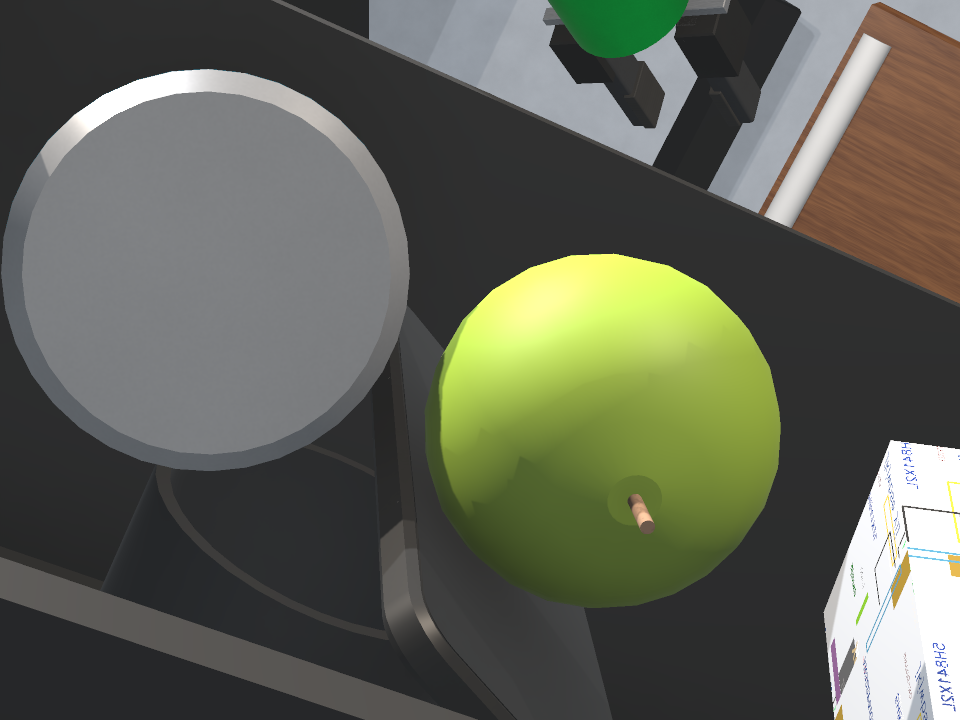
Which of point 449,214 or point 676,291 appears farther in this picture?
point 449,214

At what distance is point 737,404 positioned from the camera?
28.3 cm

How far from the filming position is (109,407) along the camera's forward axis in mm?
298

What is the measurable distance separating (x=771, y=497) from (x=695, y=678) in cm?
6.2

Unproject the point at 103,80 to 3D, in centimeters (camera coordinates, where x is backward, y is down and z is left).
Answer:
(-40.3, -6.9, 9.2)

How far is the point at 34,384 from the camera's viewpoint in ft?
1.416

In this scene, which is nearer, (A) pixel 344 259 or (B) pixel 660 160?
(A) pixel 344 259

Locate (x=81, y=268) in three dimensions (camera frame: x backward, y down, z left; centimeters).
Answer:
(-29.3, -1.6, 7.1)

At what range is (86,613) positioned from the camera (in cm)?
12.8

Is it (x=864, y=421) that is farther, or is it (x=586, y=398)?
(x=864, y=421)

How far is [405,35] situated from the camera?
2888 millimetres

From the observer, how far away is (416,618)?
26.4 cm

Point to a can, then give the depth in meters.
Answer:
(205,270), 0.297 meters

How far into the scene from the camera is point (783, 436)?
0.460 metres

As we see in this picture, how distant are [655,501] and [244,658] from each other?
154 millimetres

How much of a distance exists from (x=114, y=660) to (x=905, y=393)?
0.362 metres

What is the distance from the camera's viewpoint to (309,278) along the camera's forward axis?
30.1 centimetres

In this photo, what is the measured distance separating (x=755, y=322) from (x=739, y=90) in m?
0.489
